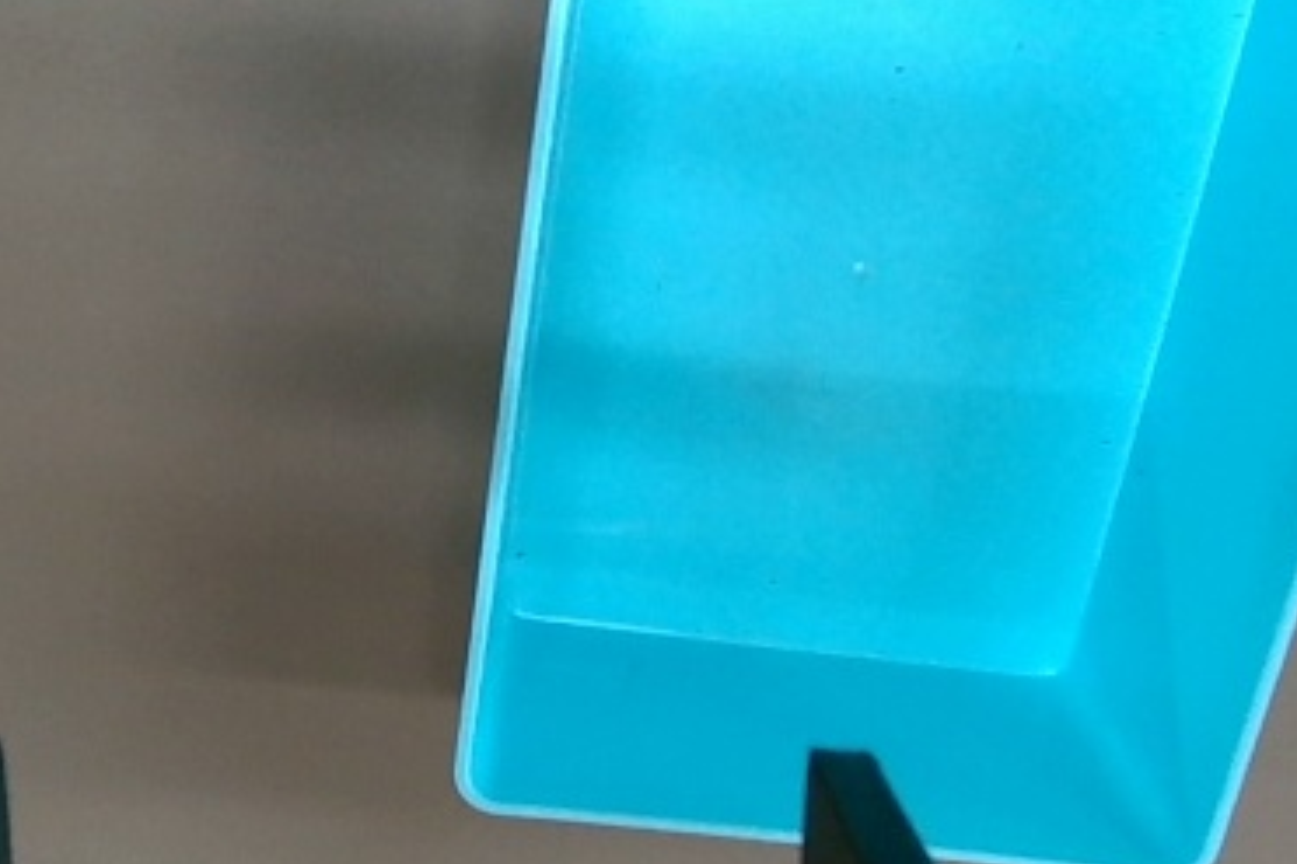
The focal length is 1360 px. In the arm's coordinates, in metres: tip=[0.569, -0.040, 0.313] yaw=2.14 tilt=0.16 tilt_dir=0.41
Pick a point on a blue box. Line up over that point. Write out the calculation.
Blue box: at (1001, 110)
Where the gripper would land: (490, 221)
Error right in the image ~ 0.172 m
Error up in the image ~ 0.038 m
Image right, in the arm's axes = (cos(yaw), sin(yaw)) = (cos(2.14), sin(2.14)) = (-0.539, 0.842)
Image up, in the arm's axes = (-sin(yaw), cos(yaw)) = (-0.842, -0.539)
Move = error right * image right + error up * image up = 0.172 * (-0.539, 0.842) + 0.038 * (-0.842, -0.539) = (-0.125, 0.124) m
Goal = tip + move = (0.569, -0.040) + (-0.125, 0.124) = (0.444, 0.084) m
Length of the move = sqrt((-0.125)**2 + 0.124**2) = 0.176 m
Lined up already (within 0.02 m)? 0.176 >= 0.02, so no
